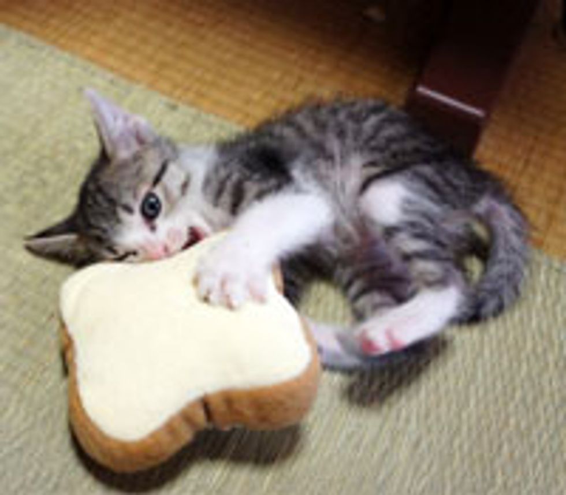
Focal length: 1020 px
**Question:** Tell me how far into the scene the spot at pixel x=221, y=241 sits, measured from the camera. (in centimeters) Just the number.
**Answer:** 45.9

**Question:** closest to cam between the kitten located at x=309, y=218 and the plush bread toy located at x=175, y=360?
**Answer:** plush bread toy

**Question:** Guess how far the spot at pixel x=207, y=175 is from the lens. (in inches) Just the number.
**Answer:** 20.4

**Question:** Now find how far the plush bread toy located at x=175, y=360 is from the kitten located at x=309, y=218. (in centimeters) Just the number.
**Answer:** 11.4

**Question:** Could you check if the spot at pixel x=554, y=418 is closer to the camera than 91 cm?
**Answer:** Yes.

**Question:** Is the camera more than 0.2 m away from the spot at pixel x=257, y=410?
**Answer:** Yes.

